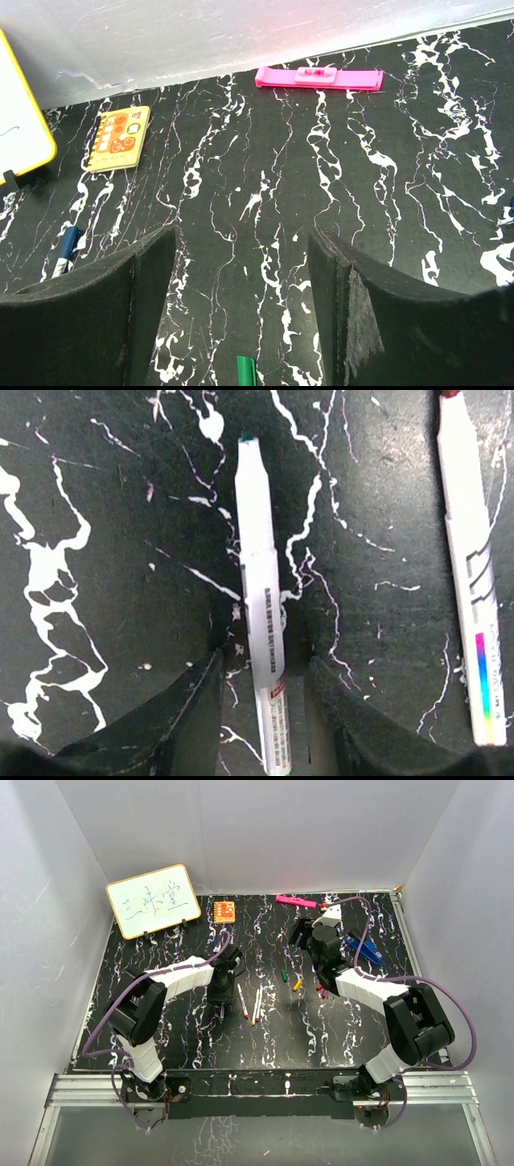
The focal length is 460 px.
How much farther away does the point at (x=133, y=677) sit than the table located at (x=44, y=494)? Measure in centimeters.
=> 3.6 cm
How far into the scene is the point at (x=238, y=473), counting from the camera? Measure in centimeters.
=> 11.1 cm
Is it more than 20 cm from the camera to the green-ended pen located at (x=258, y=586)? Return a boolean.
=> false
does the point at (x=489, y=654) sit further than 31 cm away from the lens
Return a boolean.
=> false
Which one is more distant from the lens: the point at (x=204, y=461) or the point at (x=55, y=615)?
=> the point at (x=55, y=615)
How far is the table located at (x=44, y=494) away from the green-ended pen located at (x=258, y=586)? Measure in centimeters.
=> 6.0 cm
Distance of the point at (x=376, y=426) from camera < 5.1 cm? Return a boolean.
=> false
